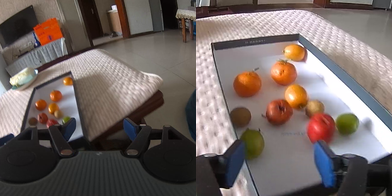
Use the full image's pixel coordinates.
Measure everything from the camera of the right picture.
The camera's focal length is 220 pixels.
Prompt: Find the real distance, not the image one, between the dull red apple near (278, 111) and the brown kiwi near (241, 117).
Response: 1.8 inches

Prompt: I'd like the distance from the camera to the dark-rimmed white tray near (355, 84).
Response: 11.7 inches

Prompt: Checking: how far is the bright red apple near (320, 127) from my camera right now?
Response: 9.4 inches

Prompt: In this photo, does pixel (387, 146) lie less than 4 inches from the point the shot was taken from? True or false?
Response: false

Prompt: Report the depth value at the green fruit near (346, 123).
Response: 10.3 inches

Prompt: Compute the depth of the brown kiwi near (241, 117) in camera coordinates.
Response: 10.0 inches

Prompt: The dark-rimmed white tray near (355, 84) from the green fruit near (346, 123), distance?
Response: 2.5 inches

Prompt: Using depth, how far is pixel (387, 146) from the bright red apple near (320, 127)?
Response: 3.5 inches

